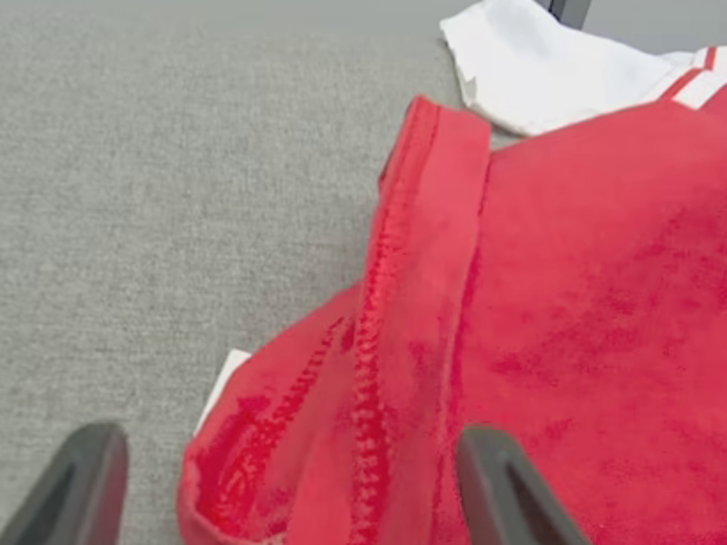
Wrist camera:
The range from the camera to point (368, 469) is 11.4 centimeters.
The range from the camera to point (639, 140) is 17.1 centimeters.
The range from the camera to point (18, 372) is 16.6 centimeters.
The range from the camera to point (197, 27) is 31.5 centimeters.
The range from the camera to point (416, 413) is 11.9 centimeters.
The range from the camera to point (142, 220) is 21.1 centimeters.
